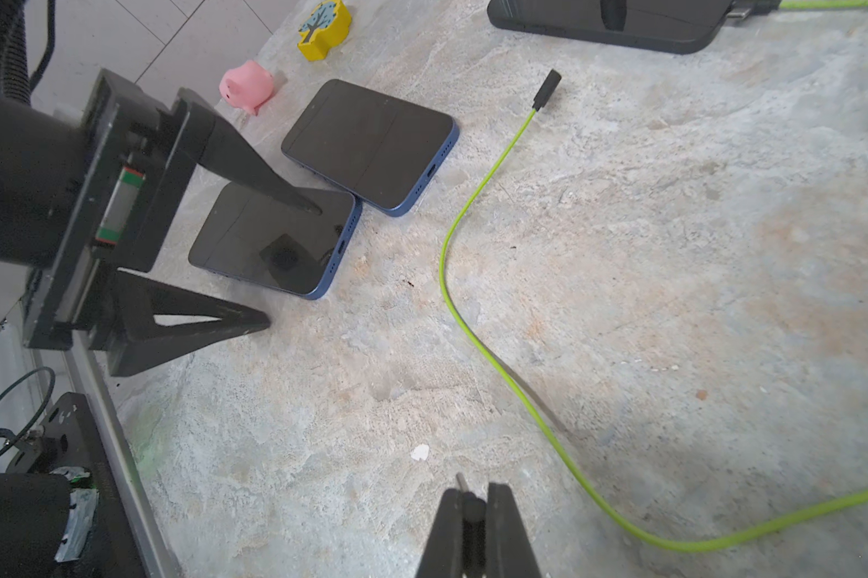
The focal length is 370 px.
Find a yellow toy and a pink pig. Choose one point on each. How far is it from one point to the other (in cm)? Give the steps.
Yellow toy: at (323, 31), depth ≈ 33.6 cm
Pink pig: at (245, 87), depth ≈ 34.0 cm
Gap across the image ≈ 8.5 cm
Depth gap = 34.0 - 33.6 = 0.4 cm
Total distance = sqrt(gap across the image^2 + depth gap^2) = sqrt(8.5^2 + 0.4^2) = 8.5 cm
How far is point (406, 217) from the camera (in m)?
0.229
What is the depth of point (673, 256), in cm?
15.9
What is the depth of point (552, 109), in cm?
21.5
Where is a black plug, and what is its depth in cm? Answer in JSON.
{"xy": [552, 80], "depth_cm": 20.1}
